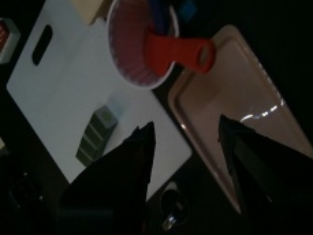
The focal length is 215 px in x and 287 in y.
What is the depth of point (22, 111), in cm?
51.0
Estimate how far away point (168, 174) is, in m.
0.415
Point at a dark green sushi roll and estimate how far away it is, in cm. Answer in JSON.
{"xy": [96, 133], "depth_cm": 41.0}
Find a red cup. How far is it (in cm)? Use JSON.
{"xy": [134, 29], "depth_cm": 28.9}
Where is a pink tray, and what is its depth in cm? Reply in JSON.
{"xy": [244, 101], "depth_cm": 34.3}
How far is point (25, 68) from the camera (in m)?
0.480
